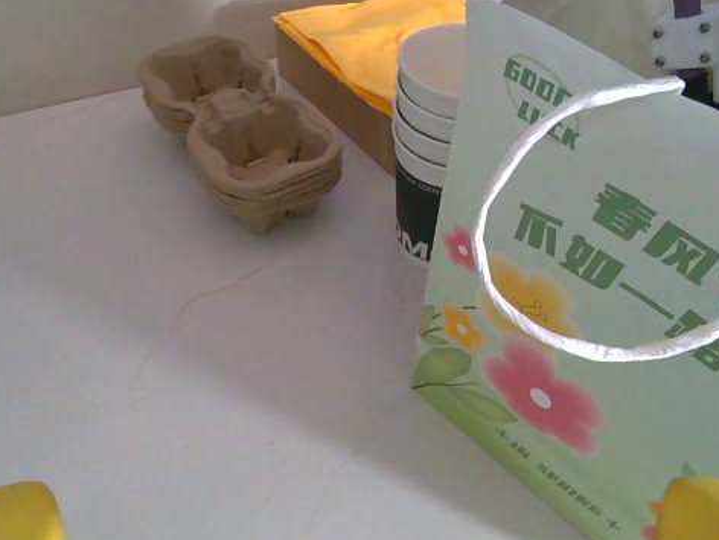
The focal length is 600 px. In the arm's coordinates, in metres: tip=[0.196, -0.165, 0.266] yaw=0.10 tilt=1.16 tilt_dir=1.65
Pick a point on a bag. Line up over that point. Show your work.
Bag: at (657, 214)
Spot straight below the gripper: below the picture
Gap right in the picture: about 0.093 m
Gap up in the picture: about 0.100 m
Picture right, in the arm's axes = (cos(yaw), sin(yaw)) = (cos(0.10), sin(0.10)) = (0.995, 0.100)
Picture up, in the arm's axes = (-sin(yaw), cos(yaw)) = (-0.100, 0.995)
Move = gap right * picture right + gap up * picture up = 0.093 * (0.995, 0.100) + 0.100 * (-0.100, 0.995) = (0.083, 0.109) m
Goal = tip + move = (0.196, -0.165) + (0.083, 0.109) = (0.279, -0.056) m
Length of the move = sqrt(0.083^2 + 0.109^2) = 0.137 m
Lined up to begin with (within 0.02 m)? 0.137 >= 0.02, so no
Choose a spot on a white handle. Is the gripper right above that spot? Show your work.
White handle: at (663, 350)
Spot straight below the gripper: below the picture
Gap right in the picture: about 0.104 m
Gap up in the picture: about 0.077 m
Picture right, in the arm's axes = (cos(yaw), sin(yaw)) = (cos(0.10), sin(0.10)) = (0.995, 0.100)
Picture up, in the arm's axes = (-sin(yaw), cos(yaw)) = (-0.100, 0.995)
Move = gap right * picture right + gap up * picture up = 0.104 * (0.995, 0.100) + 0.077 * (-0.100, 0.995) = (0.096, 0.087) m
Goal = tip + move = (0.196, -0.165) + (0.096, 0.087) = (0.292, -0.078) m
Length of the move = sqrt(0.096^2 + 0.087^2) = 0.130 m
Lined up (within 0.02 m)? 0.130 >= 0.02, so no
